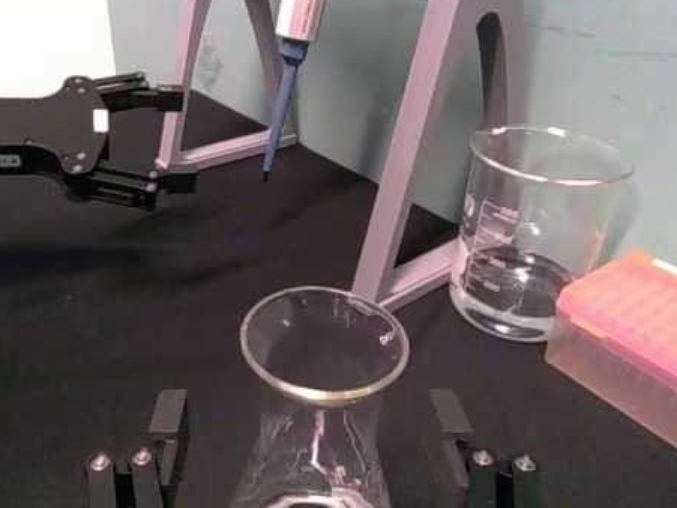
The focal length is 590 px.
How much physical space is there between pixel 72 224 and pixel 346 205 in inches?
9.50

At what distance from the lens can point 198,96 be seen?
793 mm

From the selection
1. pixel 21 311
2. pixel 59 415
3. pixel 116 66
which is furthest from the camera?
pixel 116 66

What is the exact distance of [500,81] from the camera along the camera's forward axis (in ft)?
1.292

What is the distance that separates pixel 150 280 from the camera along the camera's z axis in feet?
1.388

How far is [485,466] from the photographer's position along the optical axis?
0.471 feet

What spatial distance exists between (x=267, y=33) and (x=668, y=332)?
0.436 m

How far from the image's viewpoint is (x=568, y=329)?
364 mm

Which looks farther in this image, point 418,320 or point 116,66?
point 116,66

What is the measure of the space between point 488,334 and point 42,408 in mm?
276

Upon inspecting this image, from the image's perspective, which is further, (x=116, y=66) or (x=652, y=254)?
(x=116, y=66)

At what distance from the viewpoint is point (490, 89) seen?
0.403 m

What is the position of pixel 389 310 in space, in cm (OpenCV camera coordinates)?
(3.4, 3.8, 41.1)

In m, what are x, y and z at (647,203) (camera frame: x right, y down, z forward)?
(0.200, -0.033, 0.403)

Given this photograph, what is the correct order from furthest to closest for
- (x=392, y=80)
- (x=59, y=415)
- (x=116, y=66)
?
(x=116, y=66), (x=392, y=80), (x=59, y=415)

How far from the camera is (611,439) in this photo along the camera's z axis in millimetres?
336

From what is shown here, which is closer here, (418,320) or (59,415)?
(59,415)

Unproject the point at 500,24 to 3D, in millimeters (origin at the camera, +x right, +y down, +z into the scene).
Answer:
(98, -139, 360)

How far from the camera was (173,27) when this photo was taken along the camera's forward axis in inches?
32.42

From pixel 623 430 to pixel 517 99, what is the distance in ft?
0.709

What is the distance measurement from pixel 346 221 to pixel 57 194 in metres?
0.267

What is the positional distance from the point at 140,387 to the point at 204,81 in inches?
22.08

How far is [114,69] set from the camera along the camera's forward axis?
3.410 feet
